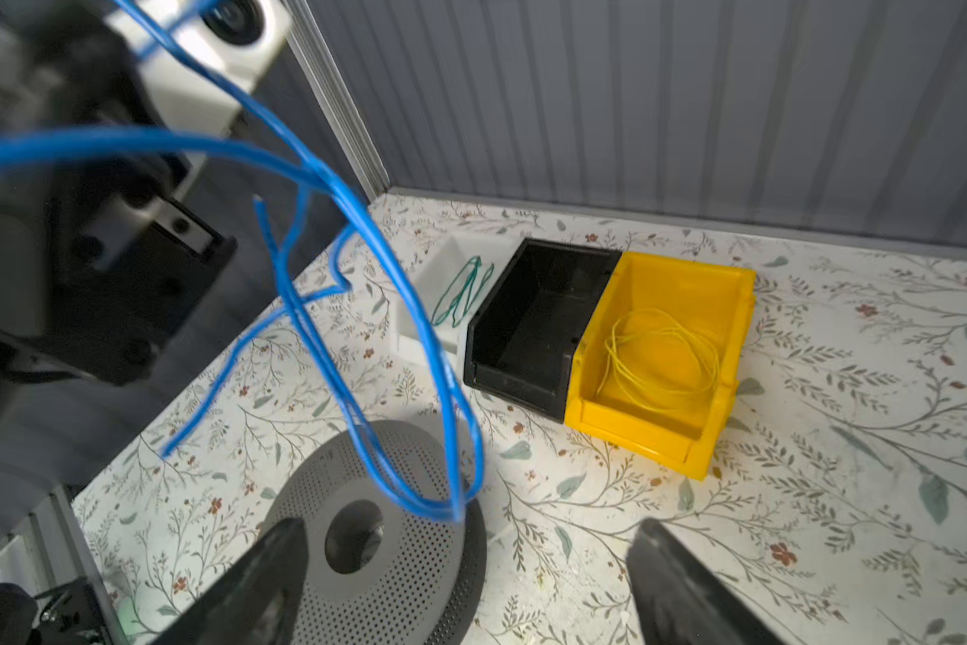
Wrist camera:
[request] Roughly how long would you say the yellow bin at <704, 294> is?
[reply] 18.4 centimeters.
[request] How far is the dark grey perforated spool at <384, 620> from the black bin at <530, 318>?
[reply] 33.2 centimeters.
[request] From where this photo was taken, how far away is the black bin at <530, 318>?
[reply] 51.2 centimeters.
